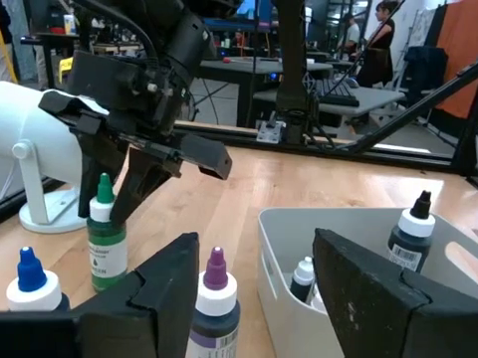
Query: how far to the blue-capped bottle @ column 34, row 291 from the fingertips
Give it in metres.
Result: About 0.15 m from the blue-capped bottle @ column 34, row 291.
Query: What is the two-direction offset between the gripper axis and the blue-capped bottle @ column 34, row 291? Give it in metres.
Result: Shift 0.12 m to the left and 0.07 m down.
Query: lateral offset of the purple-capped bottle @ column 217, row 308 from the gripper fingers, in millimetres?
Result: Estimate: 14 mm to the left.
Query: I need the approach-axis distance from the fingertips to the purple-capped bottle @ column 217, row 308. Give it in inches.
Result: Looks like 2 in.
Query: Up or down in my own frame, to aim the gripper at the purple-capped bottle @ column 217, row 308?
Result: The gripper should go down.
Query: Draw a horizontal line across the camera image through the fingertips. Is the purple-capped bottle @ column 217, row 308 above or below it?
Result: The purple-capped bottle @ column 217, row 308 appears below the fingertips in the camera image.
